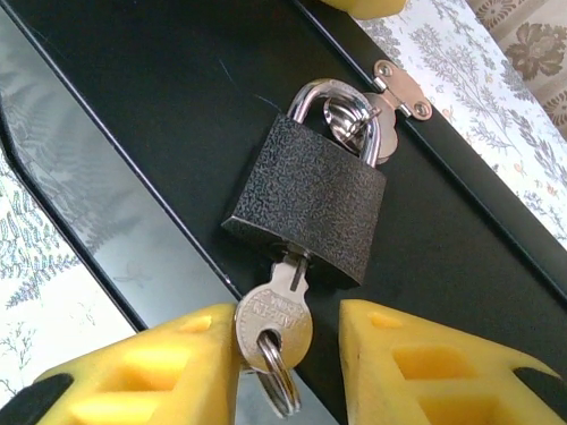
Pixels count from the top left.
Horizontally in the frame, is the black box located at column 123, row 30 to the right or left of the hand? left
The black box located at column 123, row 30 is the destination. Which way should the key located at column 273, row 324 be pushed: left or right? left
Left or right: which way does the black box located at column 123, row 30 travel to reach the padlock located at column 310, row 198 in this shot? right
